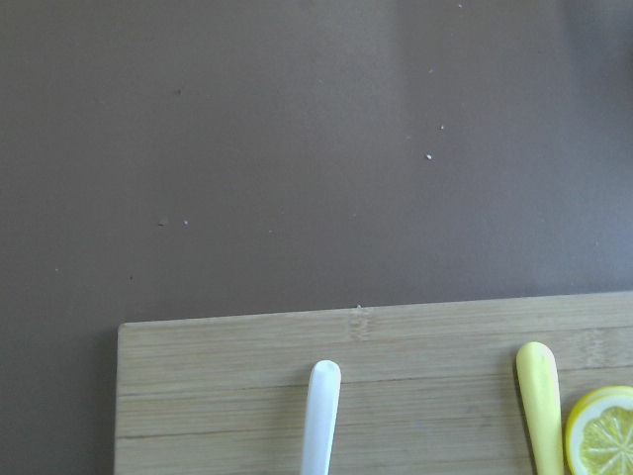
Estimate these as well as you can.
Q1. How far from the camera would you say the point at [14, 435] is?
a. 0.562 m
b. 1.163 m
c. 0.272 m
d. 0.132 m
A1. c

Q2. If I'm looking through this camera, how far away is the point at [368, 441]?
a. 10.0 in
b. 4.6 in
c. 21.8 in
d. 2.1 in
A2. a

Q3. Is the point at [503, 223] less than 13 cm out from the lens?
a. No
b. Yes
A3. a

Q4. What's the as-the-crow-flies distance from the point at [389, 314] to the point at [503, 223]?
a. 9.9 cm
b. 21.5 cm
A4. a

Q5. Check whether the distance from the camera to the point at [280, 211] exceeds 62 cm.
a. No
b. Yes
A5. a

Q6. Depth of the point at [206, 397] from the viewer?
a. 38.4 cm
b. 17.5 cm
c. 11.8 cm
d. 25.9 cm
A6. d

